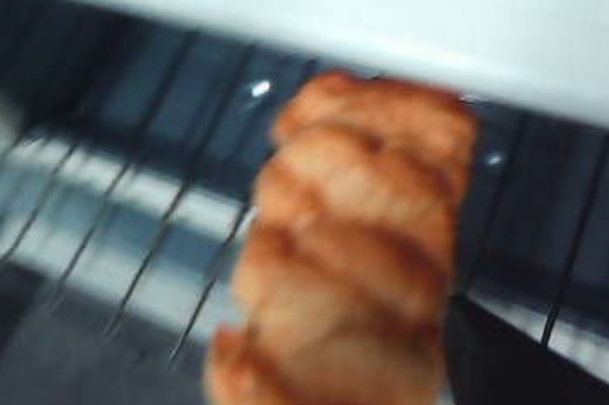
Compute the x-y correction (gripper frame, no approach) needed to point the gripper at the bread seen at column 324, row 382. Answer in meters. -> It's 0.026 meters to the right and 0.047 meters down in the gripper's frame.
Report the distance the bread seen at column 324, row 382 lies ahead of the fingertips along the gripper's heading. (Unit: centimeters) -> Roughly 4.5 centimeters.
